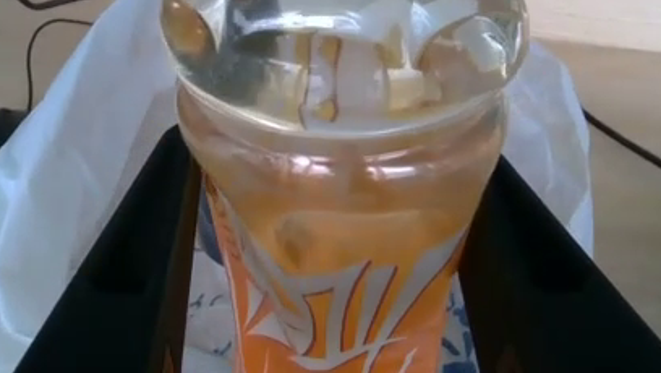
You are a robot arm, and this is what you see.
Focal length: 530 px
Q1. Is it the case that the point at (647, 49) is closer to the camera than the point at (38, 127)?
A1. no

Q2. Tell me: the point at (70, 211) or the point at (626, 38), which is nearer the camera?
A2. the point at (70, 211)

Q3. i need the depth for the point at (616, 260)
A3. roughly 265 millimeters

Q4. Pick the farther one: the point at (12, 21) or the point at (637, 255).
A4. the point at (12, 21)

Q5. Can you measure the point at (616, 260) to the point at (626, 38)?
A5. roughly 246 millimeters

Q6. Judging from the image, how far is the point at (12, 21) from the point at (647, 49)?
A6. roughly 516 millimeters

